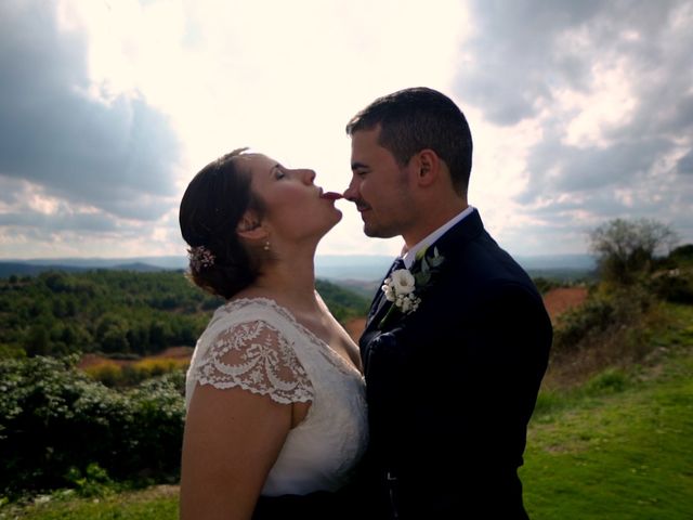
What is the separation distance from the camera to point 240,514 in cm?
212

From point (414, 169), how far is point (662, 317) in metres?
18.8

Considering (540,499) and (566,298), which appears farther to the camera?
(566,298)

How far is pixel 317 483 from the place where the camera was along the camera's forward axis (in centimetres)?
254

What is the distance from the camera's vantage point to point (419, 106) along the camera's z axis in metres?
2.75

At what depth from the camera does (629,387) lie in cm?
1206

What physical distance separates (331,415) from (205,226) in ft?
3.64

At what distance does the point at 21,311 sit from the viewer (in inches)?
1799

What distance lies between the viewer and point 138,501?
7867mm

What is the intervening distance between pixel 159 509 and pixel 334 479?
5.44 m

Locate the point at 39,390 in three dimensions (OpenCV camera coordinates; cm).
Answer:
(-548, 233, 982)

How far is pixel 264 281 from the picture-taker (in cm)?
289

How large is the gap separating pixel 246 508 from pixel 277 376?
1.68 feet

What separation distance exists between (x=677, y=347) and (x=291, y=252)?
15.8 meters

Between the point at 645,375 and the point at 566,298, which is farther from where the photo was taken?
the point at 566,298

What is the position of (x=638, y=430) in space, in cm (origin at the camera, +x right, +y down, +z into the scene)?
(419, 245, 789)

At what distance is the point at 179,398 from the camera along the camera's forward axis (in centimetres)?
1114

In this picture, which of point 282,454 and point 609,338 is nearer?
point 282,454

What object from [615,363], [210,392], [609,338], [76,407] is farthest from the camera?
[609,338]

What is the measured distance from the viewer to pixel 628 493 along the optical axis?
5.44 meters

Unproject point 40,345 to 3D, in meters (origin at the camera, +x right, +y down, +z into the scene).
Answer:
(-19.43, 5.40, 34.94)

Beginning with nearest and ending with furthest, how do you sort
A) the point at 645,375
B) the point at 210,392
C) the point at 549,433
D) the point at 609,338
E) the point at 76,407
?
the point at 210,392 → the point at 549,433 → the point at 76,407 → the point at 645,375 → the point at 609,338

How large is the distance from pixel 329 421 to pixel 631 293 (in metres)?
23.6
